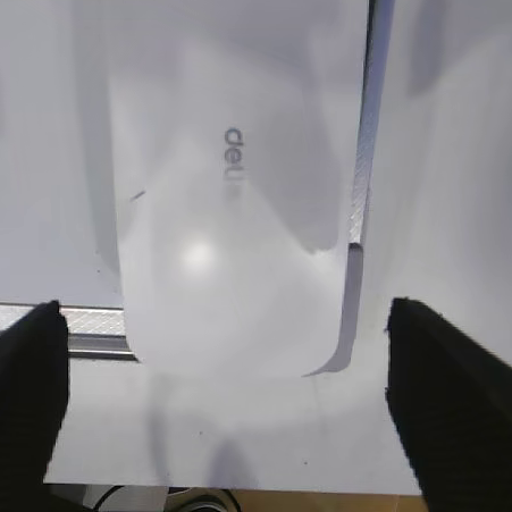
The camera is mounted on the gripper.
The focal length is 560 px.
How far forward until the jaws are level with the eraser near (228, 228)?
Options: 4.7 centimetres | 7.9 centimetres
4.7 centimetres
